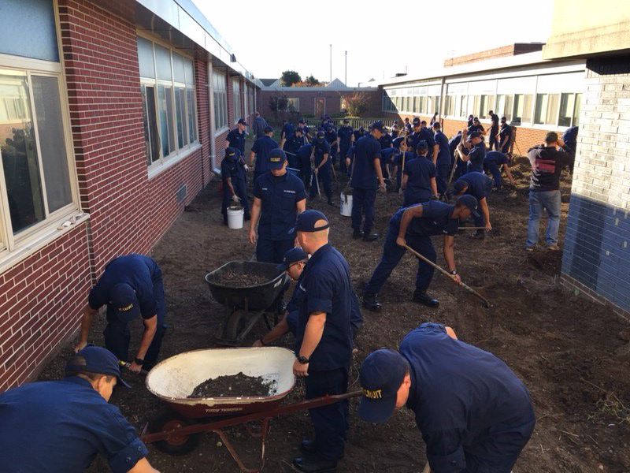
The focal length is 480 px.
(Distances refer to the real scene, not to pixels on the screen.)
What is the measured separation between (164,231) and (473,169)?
6795mm

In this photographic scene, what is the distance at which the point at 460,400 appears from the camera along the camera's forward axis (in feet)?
8.14

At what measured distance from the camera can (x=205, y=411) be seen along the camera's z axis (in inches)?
137

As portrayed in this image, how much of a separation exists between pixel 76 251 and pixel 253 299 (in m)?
2.00

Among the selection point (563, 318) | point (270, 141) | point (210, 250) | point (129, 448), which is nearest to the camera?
point (129, 448)

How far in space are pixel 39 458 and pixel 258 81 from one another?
33970mm

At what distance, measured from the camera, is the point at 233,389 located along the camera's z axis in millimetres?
4051

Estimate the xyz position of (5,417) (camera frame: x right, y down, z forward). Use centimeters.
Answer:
(-130, 76, 204)

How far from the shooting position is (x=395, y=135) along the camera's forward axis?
1711 centimetres

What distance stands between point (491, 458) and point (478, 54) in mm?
40721

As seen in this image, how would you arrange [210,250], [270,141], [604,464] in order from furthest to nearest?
[270,141]
[210,250]
[604,464]

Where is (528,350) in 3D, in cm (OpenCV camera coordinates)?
(246, 131, 557)

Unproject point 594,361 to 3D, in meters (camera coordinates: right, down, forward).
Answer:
(2.95, 1.32, 5.12)

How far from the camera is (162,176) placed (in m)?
9.12

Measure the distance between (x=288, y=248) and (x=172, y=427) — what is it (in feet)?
9.96

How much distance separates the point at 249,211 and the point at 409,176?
13.4ft

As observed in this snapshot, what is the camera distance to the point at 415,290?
686 cm

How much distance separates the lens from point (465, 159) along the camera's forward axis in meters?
13.0

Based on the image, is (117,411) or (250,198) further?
(250,198)

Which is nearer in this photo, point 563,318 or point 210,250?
point 563,318

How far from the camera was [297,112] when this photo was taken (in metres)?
45.0

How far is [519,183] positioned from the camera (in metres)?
15.3

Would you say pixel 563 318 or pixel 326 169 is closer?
pixel 563 318
